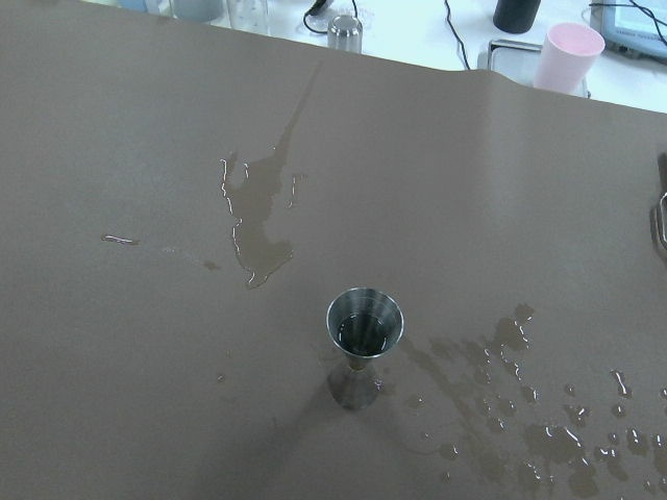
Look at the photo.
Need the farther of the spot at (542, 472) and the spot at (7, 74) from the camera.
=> the spot at (7, 74)
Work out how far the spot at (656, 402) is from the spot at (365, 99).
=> around 0.433 meters
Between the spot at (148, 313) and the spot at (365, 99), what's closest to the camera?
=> the spot at (148, 313)
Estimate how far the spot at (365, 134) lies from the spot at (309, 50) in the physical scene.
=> around 0.178 meters
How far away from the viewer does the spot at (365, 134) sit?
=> around 0.559 meters
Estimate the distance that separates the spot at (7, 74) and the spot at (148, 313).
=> around 0.421 meters
